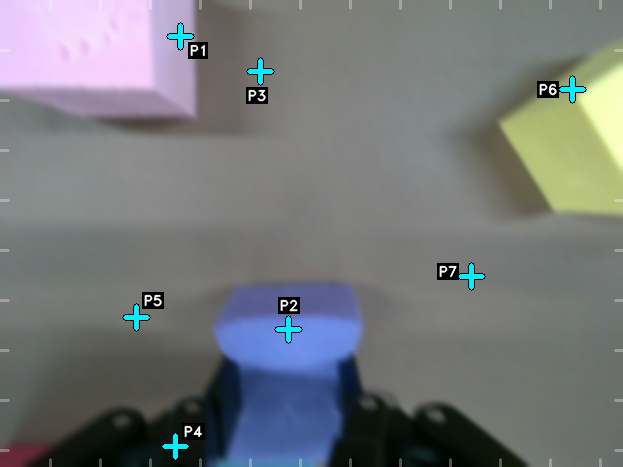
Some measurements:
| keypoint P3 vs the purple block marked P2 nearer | purple block marked P2 |
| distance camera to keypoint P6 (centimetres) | 16 |
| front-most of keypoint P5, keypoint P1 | keypoint P1 |
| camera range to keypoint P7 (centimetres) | 21 |
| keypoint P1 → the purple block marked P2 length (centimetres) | 14 |
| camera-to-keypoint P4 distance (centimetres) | 9 |
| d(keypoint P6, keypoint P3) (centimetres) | 15 |
